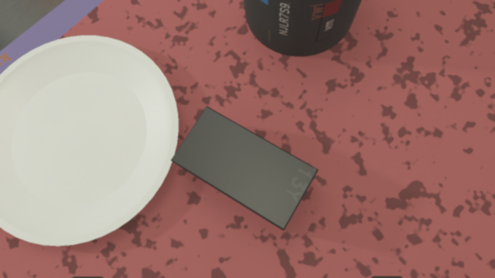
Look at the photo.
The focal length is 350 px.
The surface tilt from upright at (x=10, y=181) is 69°.
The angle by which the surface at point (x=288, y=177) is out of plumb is 90°.
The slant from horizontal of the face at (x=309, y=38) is 90°.
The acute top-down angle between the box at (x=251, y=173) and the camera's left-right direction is 31°.
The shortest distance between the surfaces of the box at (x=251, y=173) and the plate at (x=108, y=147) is 0.5 centimeters.
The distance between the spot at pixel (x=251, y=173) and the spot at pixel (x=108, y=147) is 9.9 centimeters.
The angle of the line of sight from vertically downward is 15°.
